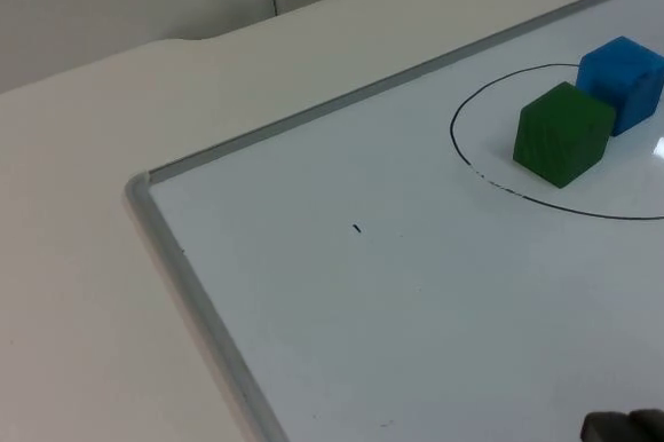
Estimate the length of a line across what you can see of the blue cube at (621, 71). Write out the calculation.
Real size ≈ 7.0 cm
Edge pixels: (602, 45), (652, 112)
Size in the image = √((652 - 602)² + (112 - 45)²) = 84 px
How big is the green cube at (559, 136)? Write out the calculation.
Real size ≈ 6.8 cm
Edge pixels: (539, 174), (584, 92)
Size in the image = √((584 - 539)² + (174 - 92)²) = 94 px
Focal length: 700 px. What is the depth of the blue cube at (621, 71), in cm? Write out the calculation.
Depth = focal length × real size / size in the image = 700 × 7.0 / 84 = 58.3 cm
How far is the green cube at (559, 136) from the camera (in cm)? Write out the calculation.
Depth = focal length × real size / size in the image = 700 × 6.8 / 94 = 50.6 cm
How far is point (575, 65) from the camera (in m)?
0.647
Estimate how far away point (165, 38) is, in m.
0.737
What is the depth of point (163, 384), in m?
0.449
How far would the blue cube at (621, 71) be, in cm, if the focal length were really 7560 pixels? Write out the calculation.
Depth = focal length × real size / size in the image = 7560 × 7.0 / 84 = 630.0 cm
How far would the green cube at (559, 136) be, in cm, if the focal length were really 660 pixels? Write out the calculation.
Depth = focal length × real size / size in the image = 660 × 6.8 / 94 = 47.7 cm
